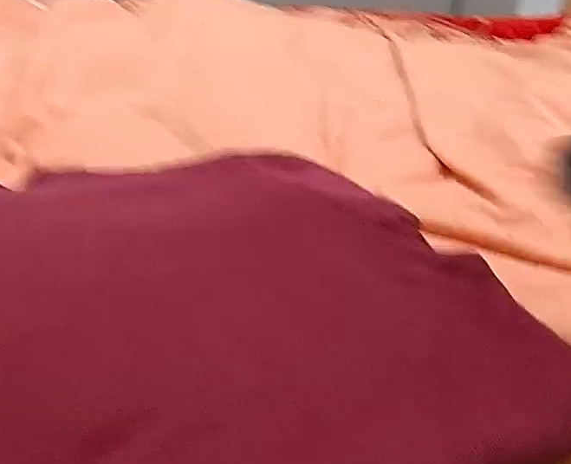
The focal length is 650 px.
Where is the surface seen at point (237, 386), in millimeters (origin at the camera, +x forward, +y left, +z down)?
(198, 15, 48)

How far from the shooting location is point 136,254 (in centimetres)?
26.1

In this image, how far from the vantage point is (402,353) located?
22.1 centimetres

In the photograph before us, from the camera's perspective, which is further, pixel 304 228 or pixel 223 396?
pixel 304 228

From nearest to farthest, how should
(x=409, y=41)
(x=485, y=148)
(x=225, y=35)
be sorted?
(x=485, y=148) < (x=225, y=35) < (x=409, y=41)

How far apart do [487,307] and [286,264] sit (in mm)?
84

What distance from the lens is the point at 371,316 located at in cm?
23.9

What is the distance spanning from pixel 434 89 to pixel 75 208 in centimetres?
40.1

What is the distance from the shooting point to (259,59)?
574mm

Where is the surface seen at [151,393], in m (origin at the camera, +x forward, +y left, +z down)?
(0.192, 0.041, 0.050)

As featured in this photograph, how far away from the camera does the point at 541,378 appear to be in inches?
8.32

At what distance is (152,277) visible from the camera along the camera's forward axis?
9.68 inches

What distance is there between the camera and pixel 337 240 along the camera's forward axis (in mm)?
283

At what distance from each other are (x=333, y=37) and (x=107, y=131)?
31.7cm

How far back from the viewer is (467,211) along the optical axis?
390mm

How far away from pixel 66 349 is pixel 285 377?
7.4cm

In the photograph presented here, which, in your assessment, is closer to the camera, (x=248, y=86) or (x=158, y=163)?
(x=158, y=163)

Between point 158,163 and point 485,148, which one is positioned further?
point 485,148

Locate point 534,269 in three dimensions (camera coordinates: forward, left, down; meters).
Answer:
(0.334, -0.136, 0.017)

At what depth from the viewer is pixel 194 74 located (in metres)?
0.535

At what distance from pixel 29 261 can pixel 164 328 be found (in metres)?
0.072

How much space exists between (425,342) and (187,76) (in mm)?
372

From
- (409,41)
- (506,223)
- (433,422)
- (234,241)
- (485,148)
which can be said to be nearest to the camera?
(433,422)
